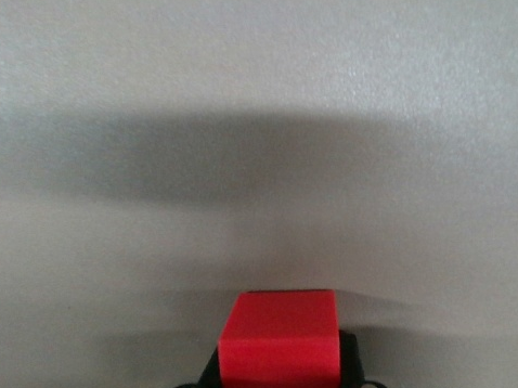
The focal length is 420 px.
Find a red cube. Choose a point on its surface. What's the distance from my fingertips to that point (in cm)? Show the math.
Where the fingertips would meet: at (288, 357), depth ~ 16.4 cm
Red cube: at (277, 348), depth ~ 12.1 cm
Ahead = object depth - fingertip depth = 12.1 - 16.4 = -4.3 cm
Right of the fingertips ~ 0.0 cm
Down from the fingertips ~ -1.8 cm
Straight-line distance = sqrt(ahead**2 + right**2 + down**2) = sqrt((-4.3)**2 + 0.0**2 + (-1.8)**2) = 4.7 cm
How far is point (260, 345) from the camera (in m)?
0.12
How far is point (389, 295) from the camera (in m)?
0.15
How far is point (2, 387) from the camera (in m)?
0.16
